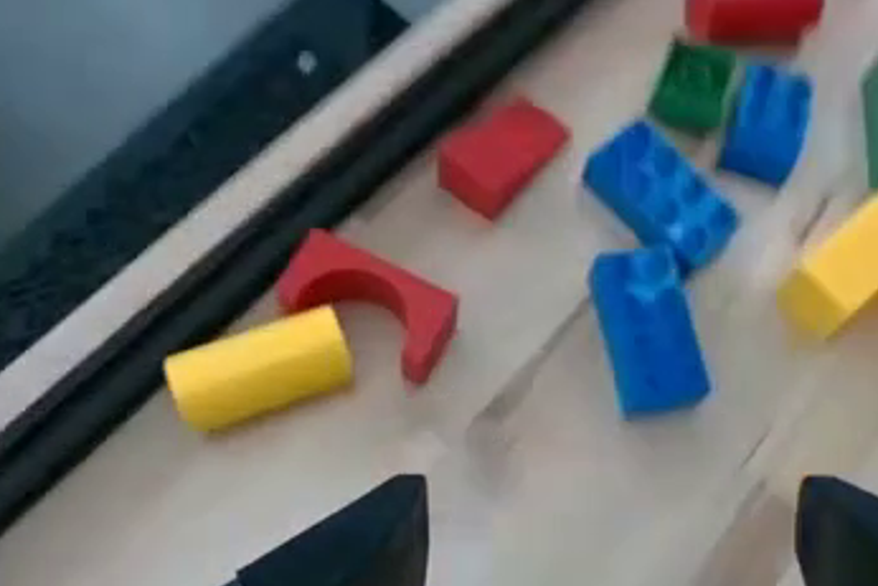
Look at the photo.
1. Suppose this photo were printed on window glass so it reads correctly from indoors. Seen from outdoors, is the yellow cylinder located at <257, 366> to the left or right of the blocks located at <666, 194>?
right
2. If the yellow cylinder located at <257, 366> were turned to face the blocks located at <666, 194>, would it be facing to the left or right in the photo?
right
